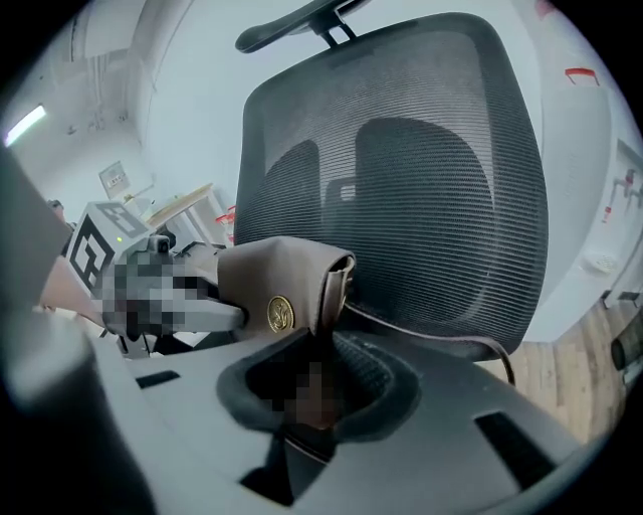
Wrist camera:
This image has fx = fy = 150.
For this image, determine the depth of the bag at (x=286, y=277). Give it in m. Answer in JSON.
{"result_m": 0.124}

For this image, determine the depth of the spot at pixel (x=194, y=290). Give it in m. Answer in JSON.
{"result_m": 0.148}

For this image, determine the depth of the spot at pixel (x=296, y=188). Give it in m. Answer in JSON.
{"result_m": 0.199}

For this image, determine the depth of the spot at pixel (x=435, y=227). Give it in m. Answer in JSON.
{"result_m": 0.118}

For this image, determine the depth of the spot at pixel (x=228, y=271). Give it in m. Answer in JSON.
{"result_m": 0.147}

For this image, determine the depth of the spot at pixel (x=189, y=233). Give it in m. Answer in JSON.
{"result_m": 2.364}

